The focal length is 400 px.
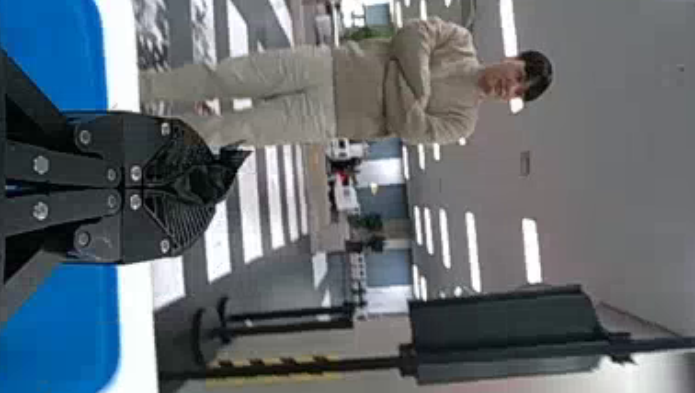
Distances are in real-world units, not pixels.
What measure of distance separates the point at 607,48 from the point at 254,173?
109.78 inches

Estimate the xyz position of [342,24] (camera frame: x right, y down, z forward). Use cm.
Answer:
(-10.0, -356.7, 813.7)

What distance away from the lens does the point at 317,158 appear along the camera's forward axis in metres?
6.45

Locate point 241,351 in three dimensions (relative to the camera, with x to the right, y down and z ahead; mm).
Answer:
(-624, 916, 2344)

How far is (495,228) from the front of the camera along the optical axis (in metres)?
5.09

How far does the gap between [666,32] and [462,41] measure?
1.33 m

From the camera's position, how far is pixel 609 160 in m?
2.66

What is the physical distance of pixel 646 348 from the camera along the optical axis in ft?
4.64

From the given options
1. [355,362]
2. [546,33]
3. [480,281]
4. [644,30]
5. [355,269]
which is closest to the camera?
[355,362]

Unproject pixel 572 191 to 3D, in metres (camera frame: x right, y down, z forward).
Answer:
(1.779, -0.037, 3.168)

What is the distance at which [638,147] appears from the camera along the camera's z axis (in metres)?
2.38

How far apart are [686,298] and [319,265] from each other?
4.79 meters

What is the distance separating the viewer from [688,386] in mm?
2087

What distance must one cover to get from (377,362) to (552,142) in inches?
108.96

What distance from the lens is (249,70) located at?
5.242ft

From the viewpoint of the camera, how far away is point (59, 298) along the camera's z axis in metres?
0.29

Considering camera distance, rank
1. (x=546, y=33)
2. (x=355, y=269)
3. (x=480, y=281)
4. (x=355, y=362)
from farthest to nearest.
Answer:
(x=355, y=269) > (x=480, y=281) > (x=546, y=33) > (x=355, y=362)

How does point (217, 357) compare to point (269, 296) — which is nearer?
point (217, 357)

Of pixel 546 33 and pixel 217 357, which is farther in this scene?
pixel 546 33

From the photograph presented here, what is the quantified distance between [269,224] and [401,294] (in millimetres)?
5631

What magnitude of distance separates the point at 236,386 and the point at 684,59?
2.86 m

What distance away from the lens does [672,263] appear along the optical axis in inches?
87.15

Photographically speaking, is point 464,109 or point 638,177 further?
point 638,177
